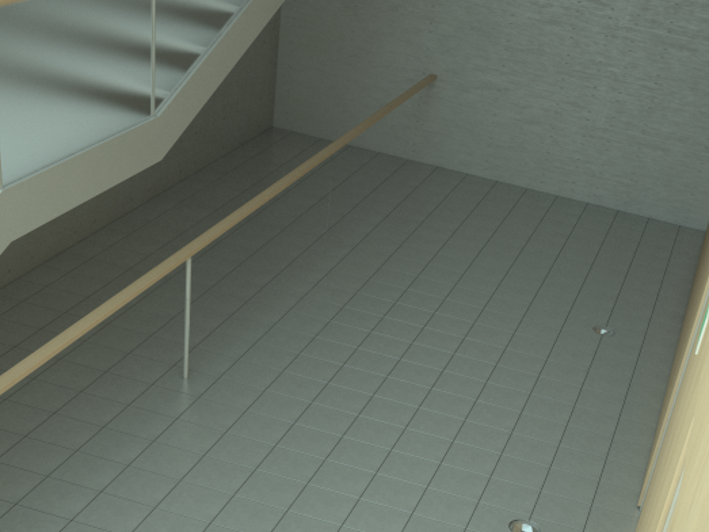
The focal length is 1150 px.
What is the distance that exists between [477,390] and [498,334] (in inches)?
40.5

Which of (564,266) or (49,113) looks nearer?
(49,113)

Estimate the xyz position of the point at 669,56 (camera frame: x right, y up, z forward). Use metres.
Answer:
(2.99, 1.90, 11.91)

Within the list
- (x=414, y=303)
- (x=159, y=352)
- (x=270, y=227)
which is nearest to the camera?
(x=159, y=352)

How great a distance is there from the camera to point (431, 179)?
1249cm

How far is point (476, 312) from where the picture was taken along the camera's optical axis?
944 centimetres

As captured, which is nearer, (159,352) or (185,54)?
(185,54)

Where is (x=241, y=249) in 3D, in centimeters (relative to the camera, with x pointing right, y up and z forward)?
(-92, 11, 1001)

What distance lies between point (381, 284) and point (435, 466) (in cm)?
284

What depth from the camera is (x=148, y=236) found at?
9.99 metres

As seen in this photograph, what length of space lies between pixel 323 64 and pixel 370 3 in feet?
2.53

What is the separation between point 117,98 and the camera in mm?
6554

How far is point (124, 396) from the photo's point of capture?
742 cm

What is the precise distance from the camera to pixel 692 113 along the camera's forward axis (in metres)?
12.0

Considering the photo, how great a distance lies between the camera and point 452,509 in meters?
6.64

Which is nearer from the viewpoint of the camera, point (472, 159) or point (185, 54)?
point (185, 54)

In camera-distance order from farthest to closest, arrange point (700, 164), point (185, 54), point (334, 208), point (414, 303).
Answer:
point (700, 164), point (334, 208), point (414, 303), point (185, 54)

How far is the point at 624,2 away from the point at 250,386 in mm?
6108

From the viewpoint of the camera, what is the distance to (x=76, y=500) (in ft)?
20.6

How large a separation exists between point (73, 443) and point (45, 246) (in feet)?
8.86

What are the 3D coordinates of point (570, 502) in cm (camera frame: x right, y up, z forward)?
(130, -137, 687)

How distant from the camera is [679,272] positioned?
11.0m

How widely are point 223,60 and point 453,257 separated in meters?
3.41
